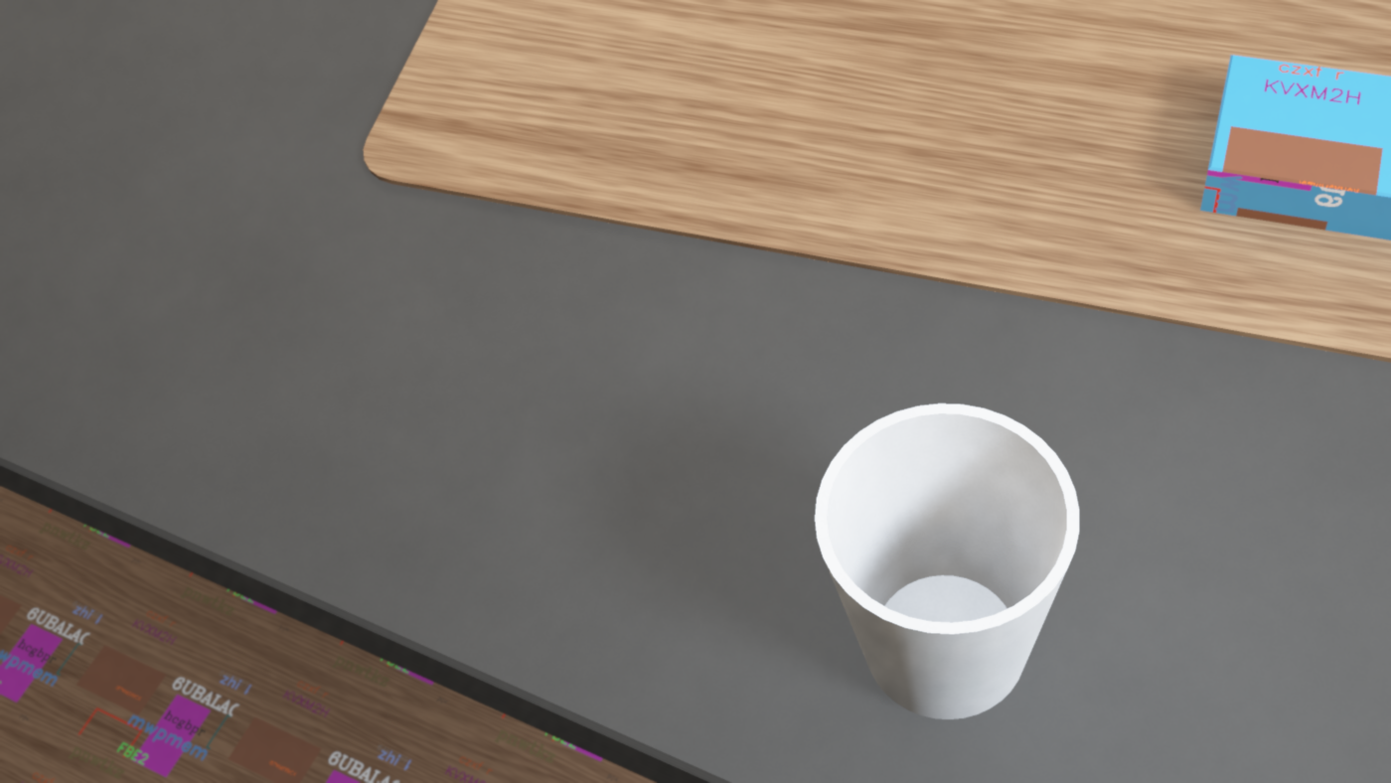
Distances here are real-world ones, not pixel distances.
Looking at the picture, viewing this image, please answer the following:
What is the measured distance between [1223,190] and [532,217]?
0.24 m

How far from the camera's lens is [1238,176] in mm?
580

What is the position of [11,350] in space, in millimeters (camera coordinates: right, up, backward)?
(-241, 15, -629)

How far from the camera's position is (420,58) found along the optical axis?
2.233 feet

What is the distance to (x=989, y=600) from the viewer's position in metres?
0.53

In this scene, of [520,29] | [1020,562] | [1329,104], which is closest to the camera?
[1020,562]

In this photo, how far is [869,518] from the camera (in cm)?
50.0

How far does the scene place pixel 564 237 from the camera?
628mm

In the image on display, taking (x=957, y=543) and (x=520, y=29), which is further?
(x=520, y=29)

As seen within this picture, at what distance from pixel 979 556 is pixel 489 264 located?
208 millimetres

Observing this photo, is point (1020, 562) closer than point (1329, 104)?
Yes

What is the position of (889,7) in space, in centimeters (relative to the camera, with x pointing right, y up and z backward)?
(7.3, 14.3, -66.7)

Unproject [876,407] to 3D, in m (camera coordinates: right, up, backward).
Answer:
(0.058, -0.005, -0.575)

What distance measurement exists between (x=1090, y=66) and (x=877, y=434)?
0.23 metres

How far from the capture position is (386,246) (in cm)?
63.5

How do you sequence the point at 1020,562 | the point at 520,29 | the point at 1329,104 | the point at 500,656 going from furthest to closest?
1. the point at 520,29
2. the point at 1329,104
3. the point at 500,656
4. the point at 1020,562

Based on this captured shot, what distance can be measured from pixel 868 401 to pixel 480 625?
0.14 metres

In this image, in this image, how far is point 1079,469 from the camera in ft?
1.82

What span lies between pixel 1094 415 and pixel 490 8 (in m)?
0.29

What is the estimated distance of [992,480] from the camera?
1.619 ft

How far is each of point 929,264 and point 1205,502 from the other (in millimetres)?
122

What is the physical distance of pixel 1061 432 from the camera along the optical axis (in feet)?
1.84
